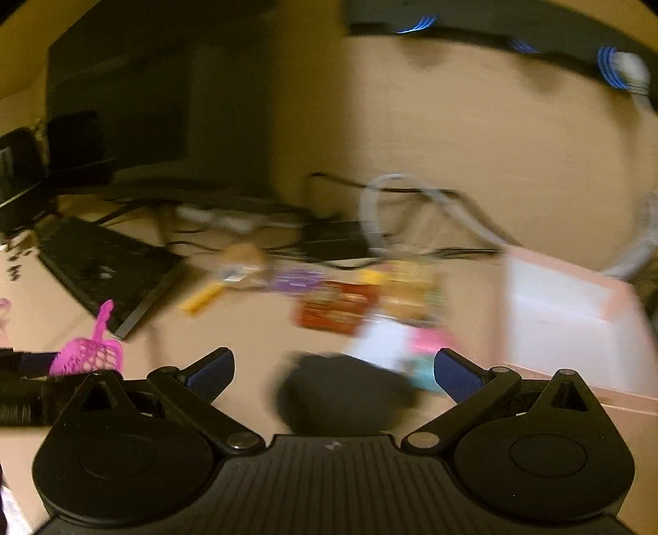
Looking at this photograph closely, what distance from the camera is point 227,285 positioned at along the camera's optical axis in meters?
0.388

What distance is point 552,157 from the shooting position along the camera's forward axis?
0.851 feet

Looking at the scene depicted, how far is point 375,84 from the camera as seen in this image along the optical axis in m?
0.306

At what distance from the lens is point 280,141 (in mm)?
400

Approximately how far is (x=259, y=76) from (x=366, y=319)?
0.888ft

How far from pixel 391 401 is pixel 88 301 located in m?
0.385

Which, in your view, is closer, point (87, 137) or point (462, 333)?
point (462, 333)

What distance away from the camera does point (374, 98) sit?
31.7 cm

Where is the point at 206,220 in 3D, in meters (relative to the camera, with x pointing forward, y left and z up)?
(0.496, 0.211, 0.112)

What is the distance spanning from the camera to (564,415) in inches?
2.22

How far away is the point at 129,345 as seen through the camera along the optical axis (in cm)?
30.5

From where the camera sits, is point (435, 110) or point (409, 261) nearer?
point (435, 110)

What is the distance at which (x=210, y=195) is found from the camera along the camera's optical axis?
326 millimetres

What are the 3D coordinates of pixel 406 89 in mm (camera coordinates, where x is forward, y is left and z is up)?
(294, -89, 224)

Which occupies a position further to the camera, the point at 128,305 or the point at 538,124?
the point at 128,305

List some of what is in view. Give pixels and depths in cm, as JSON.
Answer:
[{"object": "snack packets", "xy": [333, 313], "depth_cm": 33.0}, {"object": "black plush toy", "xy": [341, 395], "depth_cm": 26.0}]

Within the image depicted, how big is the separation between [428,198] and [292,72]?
24.1cm

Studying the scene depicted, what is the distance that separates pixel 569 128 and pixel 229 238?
0.497 metres
